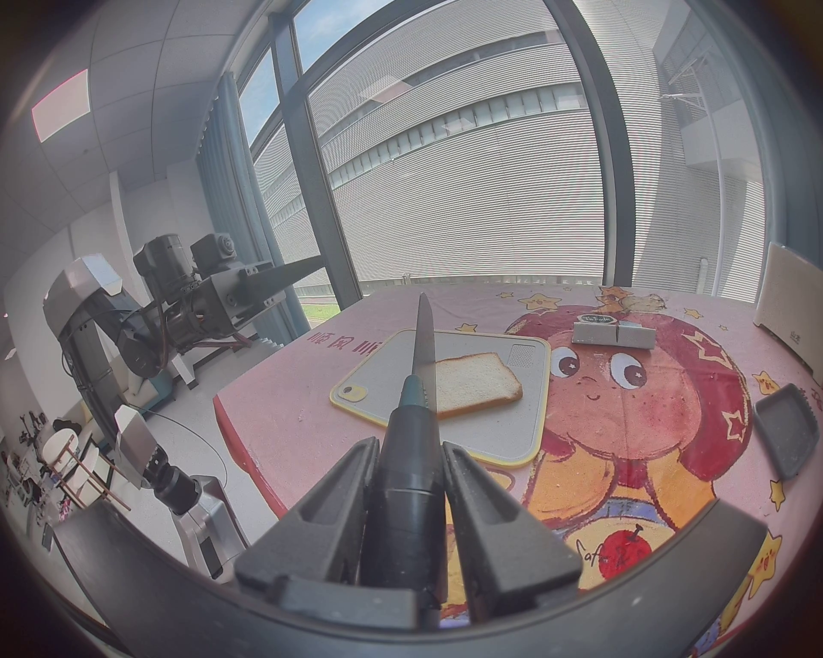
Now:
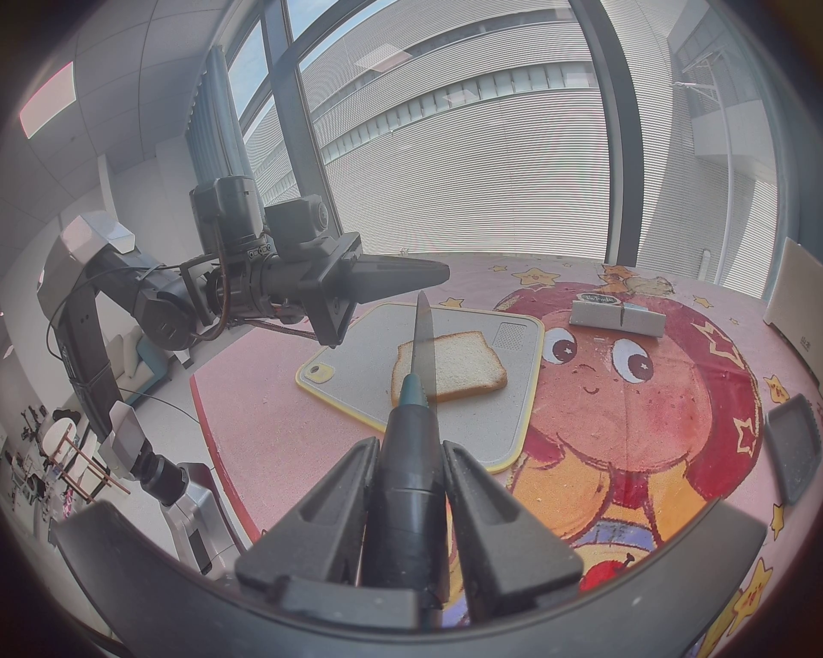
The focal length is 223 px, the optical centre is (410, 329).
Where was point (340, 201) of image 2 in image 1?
[349, 230]
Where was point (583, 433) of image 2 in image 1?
[589, 431]
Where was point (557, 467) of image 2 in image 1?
[569, 459]
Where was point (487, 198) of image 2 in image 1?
[489, 227]
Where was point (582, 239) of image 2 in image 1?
[580, 257]
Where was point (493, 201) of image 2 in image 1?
[495, 230]
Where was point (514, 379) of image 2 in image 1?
[528, 391]
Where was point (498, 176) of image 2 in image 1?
[499, 206]
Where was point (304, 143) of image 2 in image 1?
[314, 174]
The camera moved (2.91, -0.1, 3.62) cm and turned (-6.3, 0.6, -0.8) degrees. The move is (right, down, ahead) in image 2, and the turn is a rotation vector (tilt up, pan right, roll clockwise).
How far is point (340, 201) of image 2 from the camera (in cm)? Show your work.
Same point in image 1: (349, 230)
Lens distortion: too large to triangulate
Depth by eye: about 121.0 cm
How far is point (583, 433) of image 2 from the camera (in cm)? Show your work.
Same point in image 1: (589, 431)
Lens distortion: too large to triangulate
Depth by eye: about 13.2 cm
